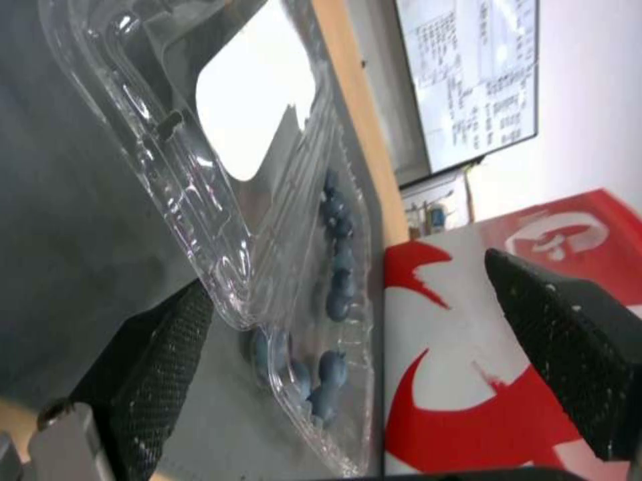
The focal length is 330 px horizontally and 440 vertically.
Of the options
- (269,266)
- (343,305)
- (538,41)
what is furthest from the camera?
(538,41)

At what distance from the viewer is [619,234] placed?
338mm

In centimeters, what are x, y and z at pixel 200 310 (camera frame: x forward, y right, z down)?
(10.5, -3.9, 1.7)

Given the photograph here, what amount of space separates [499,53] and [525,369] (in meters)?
2.765

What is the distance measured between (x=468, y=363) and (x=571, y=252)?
15.0 centimetres

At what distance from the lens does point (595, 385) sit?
0.239ft

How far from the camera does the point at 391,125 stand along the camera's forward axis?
3314mm

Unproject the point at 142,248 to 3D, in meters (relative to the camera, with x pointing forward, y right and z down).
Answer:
(0.115, -0.063, 0.002)

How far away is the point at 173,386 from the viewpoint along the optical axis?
0.087 m

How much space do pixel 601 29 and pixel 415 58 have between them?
4.341ft

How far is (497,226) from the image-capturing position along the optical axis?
1.432 ft

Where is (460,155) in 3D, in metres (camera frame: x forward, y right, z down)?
(3.136, 1.351, -0.628)

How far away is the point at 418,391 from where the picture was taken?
0.344m

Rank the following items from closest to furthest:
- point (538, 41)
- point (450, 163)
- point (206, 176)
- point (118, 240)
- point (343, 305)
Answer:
point (118, 240), point (206, 176), point (343, 305), point (538, 41), point (450, 163)

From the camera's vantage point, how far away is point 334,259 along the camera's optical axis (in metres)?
0.281

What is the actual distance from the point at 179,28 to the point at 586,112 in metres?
3.528

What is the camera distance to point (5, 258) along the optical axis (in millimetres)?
79

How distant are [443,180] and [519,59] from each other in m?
1.042

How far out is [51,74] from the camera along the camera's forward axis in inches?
3.79

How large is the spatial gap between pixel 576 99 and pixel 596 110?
20.6 cm

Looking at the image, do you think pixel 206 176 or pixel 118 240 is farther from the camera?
pixel 206 176

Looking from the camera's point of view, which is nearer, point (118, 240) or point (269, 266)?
point (118, 240)

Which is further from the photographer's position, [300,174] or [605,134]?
[605,134]
